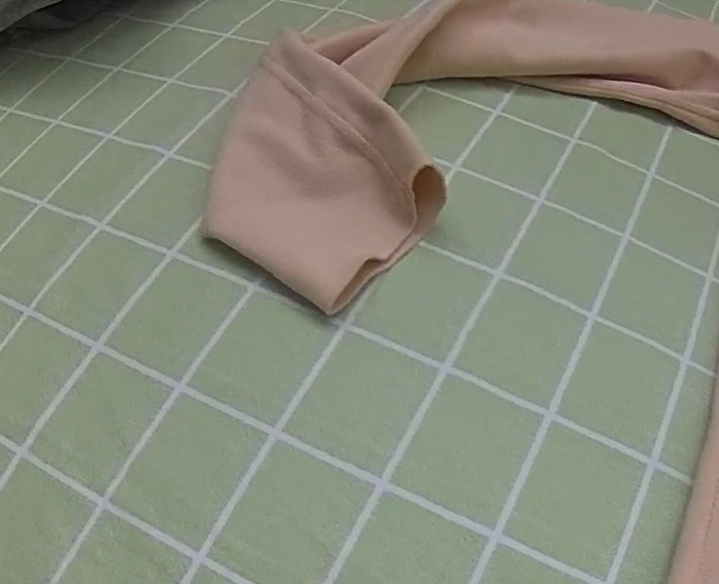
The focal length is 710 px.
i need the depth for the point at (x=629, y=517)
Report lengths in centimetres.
20.5 cm
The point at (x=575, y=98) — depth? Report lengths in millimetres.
337 mm
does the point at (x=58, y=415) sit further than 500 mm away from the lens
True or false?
false
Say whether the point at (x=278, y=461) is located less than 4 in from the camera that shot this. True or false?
false
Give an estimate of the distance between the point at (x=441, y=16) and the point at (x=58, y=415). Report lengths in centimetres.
23.9 cm
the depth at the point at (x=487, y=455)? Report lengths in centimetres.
21.9 cm
